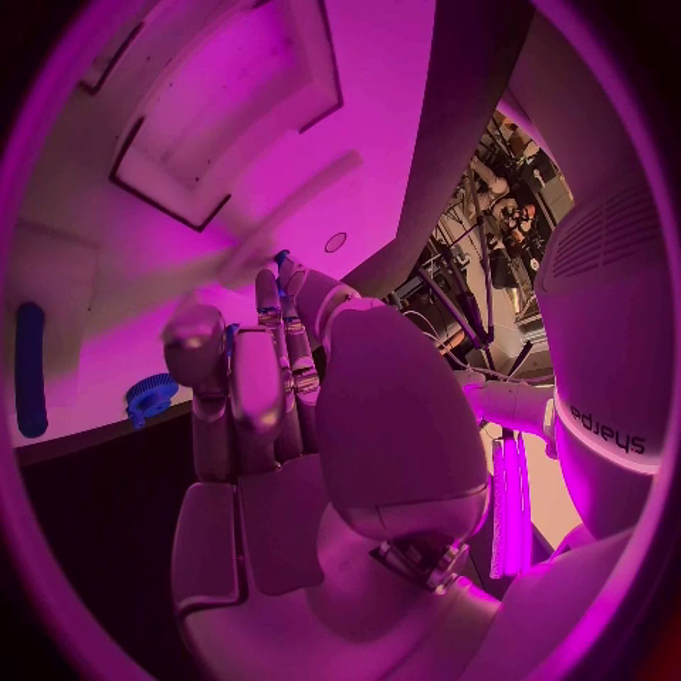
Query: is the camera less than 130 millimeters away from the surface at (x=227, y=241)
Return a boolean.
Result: True
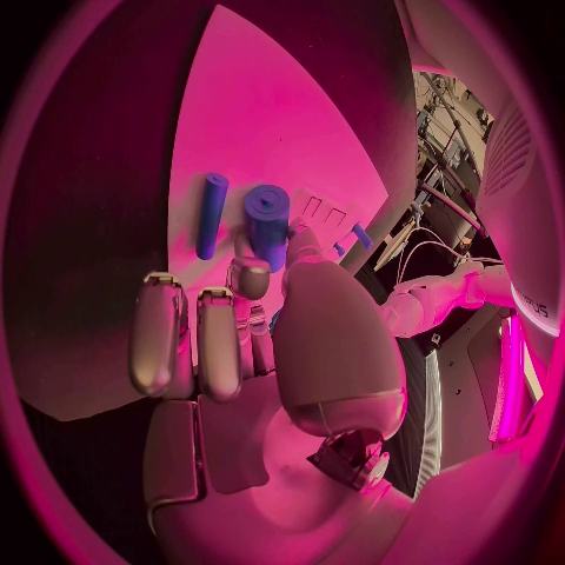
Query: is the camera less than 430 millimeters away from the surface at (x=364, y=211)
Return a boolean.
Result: True
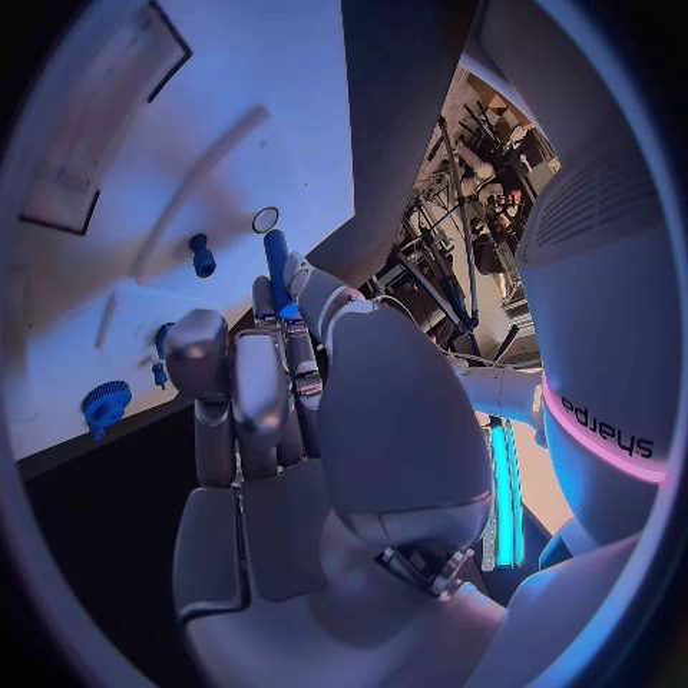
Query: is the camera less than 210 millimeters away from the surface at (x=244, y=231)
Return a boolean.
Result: True
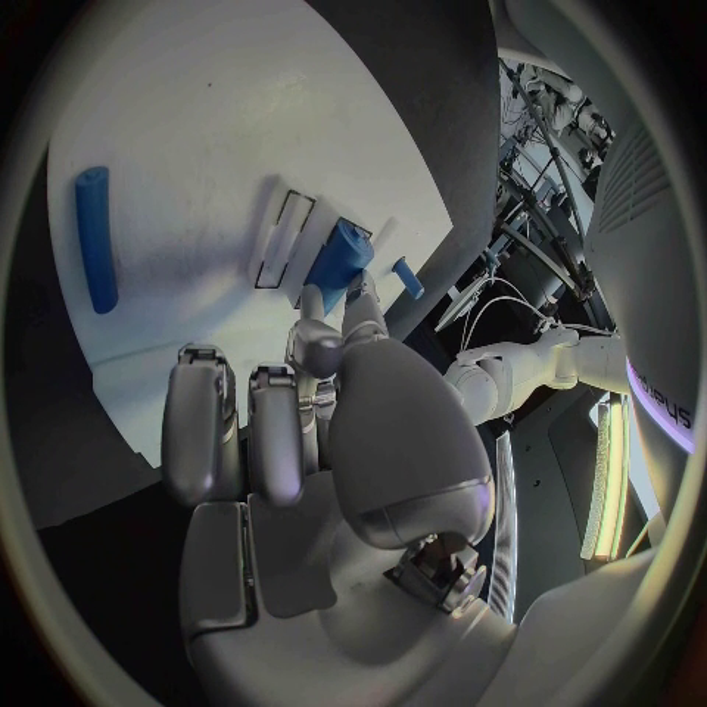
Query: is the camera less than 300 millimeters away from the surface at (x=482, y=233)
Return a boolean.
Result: False
